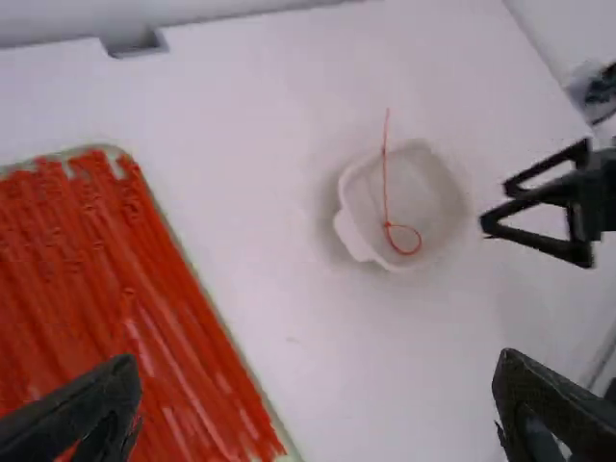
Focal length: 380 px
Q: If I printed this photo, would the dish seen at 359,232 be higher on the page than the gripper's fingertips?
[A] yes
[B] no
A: [A] yes
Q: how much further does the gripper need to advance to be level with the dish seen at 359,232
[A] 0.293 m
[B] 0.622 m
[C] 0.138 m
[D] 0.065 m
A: [A] 0.293 m
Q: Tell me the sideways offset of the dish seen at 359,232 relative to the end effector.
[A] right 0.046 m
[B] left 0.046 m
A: [A] right 0.046 m
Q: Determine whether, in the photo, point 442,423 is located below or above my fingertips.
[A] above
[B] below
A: [B] below
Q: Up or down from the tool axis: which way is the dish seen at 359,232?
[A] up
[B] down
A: [B] down
